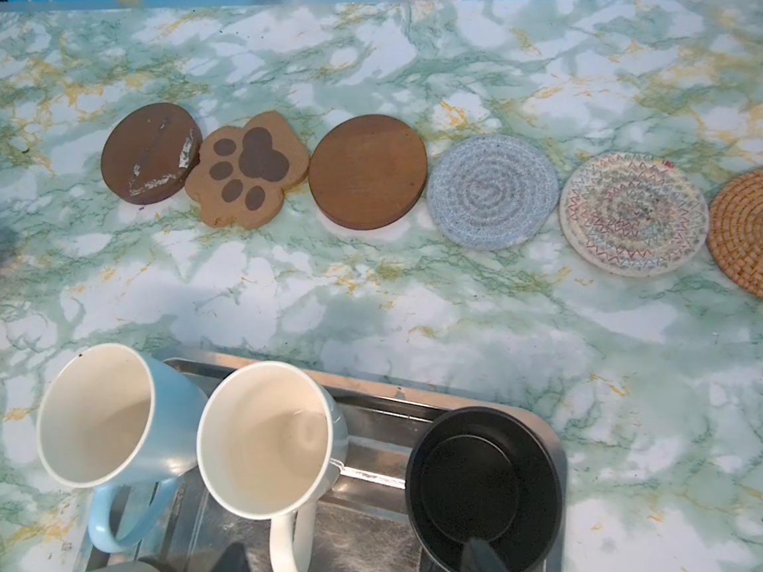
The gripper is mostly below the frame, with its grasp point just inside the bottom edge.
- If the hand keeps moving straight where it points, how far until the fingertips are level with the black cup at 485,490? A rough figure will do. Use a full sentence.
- Measured along the approach axis, the fingertips are short of the black cup at 485,490 by 17 cm.
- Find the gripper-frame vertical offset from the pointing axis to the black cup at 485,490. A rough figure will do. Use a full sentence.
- The up/down move of the end effector in its own frame that lines it up with the black cup at 485,490 is 16 cm down.
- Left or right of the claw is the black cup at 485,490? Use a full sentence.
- Relative to the end effector, the black cup at 485,490 falls on the right.
